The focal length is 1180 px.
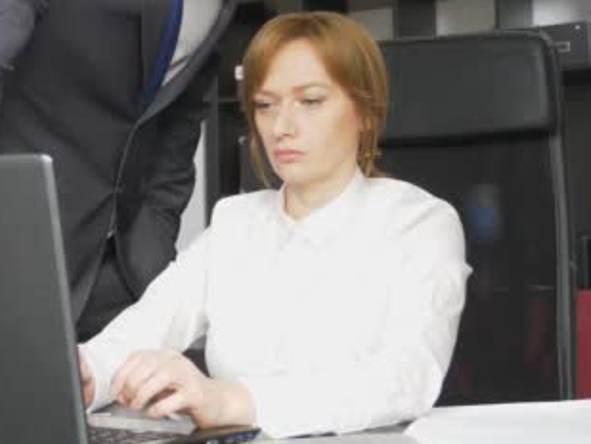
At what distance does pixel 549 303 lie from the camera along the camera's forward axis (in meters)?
1.74

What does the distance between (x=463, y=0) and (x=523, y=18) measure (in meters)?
0.30

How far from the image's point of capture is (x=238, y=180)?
15.2 ft

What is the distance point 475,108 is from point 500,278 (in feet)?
0.87

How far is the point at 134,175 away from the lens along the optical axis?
5.85 feet

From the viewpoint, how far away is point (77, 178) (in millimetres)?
1700

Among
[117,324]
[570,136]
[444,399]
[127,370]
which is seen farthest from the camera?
[570,136]

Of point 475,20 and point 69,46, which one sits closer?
point 69,46

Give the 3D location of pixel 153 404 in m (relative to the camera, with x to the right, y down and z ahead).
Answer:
(-0.13, 0.16, 1.04)

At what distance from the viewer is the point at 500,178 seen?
1.82 m

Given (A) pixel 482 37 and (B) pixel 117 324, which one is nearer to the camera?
(B) pixel 117 324

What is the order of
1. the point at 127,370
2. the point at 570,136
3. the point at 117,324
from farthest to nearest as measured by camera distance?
the point at 570,136 > the point at 117,324 > the point at 127,370

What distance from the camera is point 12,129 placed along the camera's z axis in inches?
65.9

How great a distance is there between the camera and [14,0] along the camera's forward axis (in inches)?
59.0

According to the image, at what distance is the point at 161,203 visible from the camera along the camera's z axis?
74.3 inches

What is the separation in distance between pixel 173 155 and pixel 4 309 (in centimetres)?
111

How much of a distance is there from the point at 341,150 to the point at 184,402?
23.4 inches

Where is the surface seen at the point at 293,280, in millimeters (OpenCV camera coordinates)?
(-3, 74, 1495)

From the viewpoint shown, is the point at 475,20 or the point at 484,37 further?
the point at 475,20

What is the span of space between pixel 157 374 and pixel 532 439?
12.6 inches

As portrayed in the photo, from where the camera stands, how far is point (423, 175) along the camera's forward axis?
6.12 feet

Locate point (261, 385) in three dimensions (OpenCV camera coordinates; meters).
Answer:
(-0.03, 0.15, 1.08)

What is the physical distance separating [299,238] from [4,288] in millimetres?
761
